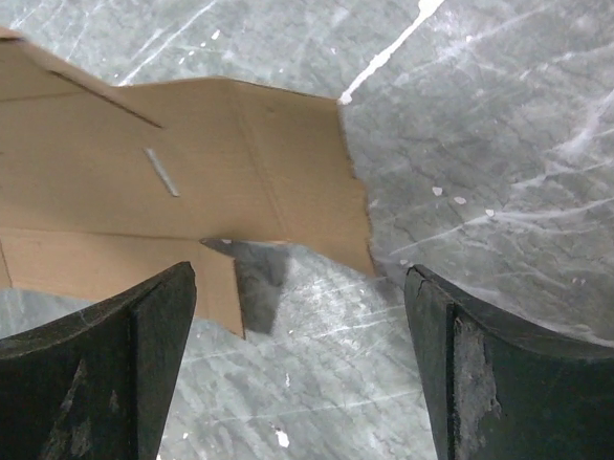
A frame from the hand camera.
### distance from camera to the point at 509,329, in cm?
8.4 cm, roughly.

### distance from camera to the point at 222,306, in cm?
22.1 cm, roughly.

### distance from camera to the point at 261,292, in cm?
22.4 cm, roughly.

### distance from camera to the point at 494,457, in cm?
7.4 cm, roughly.

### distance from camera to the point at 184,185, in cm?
20.5 cm, roughly.

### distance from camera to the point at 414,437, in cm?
17.9 cm, roughly.

